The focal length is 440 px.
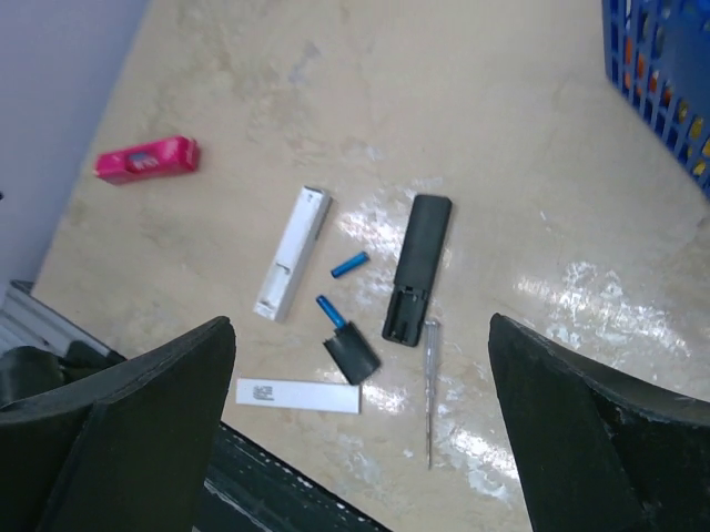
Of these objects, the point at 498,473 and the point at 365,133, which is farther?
the point at 365,133

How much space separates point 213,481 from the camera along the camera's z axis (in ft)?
1.582

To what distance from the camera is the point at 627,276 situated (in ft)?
1.193

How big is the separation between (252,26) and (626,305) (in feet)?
1.868

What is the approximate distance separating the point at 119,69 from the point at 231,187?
35.8 centimetres

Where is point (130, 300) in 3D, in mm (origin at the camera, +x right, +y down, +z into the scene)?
(-318, 38, 590)

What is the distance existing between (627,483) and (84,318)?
2.322 feet

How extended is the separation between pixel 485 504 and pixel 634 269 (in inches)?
9.36

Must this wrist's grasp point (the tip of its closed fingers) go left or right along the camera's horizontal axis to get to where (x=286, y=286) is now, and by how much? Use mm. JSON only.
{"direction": "left", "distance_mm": 81}

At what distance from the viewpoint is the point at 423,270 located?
0.421m

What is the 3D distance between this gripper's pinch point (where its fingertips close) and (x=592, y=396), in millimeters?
82

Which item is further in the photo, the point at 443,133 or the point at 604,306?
the point at 443,133

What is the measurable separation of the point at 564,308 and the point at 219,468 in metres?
0.398

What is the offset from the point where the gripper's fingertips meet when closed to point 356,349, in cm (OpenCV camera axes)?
(-0.6, 6.0, 29.1)

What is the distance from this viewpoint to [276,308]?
0.469m

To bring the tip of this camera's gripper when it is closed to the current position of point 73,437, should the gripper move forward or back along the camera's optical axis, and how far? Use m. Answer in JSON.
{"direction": "back", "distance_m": 0.082}

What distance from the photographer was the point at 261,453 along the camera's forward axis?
467mm

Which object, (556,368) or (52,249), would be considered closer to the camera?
(556,368)

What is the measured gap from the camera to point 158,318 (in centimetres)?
56.4

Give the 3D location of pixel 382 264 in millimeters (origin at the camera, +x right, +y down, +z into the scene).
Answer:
(19, -9, 454)

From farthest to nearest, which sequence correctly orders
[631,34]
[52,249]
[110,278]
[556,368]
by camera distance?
[52,249], [110,278], [631,34], [556,368]

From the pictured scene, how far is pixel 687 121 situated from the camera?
0.301 m

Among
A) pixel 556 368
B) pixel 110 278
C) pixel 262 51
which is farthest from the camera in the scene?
pixel 110 278

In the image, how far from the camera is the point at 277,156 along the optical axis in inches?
20.97

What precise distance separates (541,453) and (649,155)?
0.368 meters

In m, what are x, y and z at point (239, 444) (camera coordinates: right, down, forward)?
(-0.138, 0.190, 0.480)

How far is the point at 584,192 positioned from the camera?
389 millimetres
